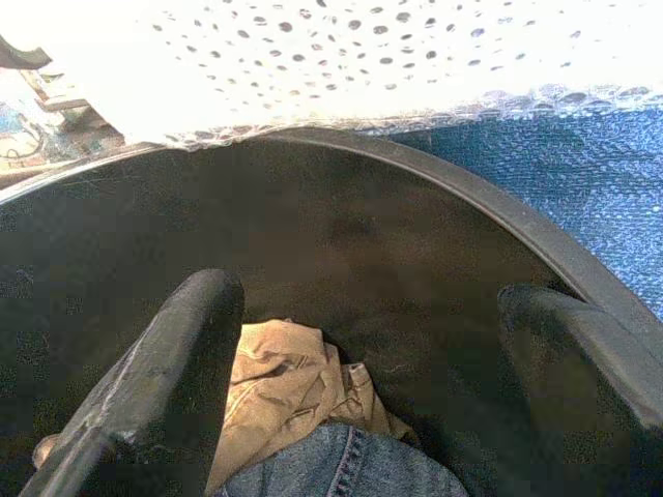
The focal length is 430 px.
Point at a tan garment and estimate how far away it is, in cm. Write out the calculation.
Pixel: (291, 385)
Edge pixels: (268, 321), (302, 437)
Size in pixels = √((302 - 268)² + (437 - 321)²) = 121 px
Physical size ≈ 6.9 cm
Depth = focal length · physical size / size in pixels = 430 · 6.9 / 121 = 24.5 cm
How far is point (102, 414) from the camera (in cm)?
5.6
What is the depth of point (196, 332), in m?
0.070
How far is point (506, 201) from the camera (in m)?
0.121
